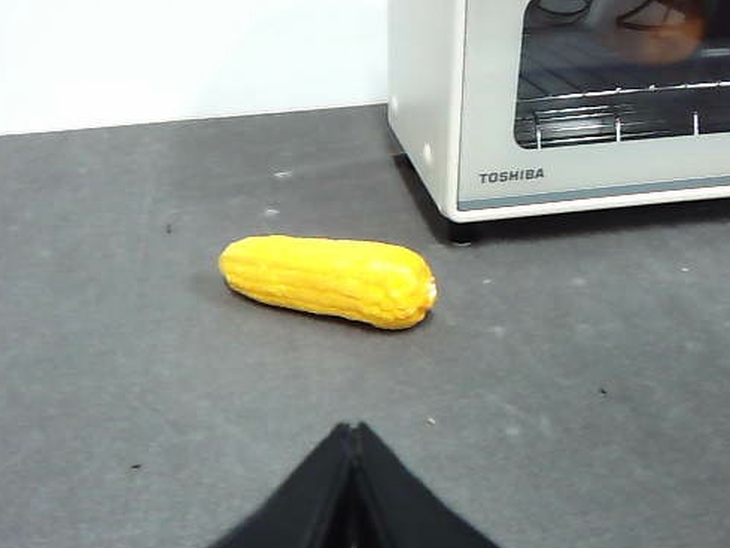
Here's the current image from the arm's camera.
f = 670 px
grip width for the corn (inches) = 1.6
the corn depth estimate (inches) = 13.9
